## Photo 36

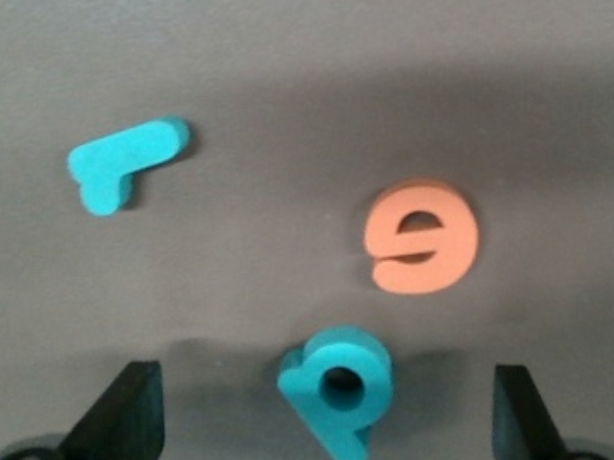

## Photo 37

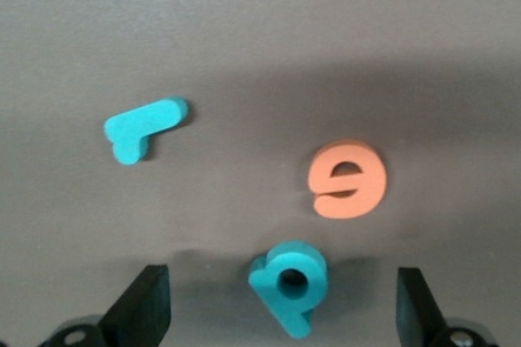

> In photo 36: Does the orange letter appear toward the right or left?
right
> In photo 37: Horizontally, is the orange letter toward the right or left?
right
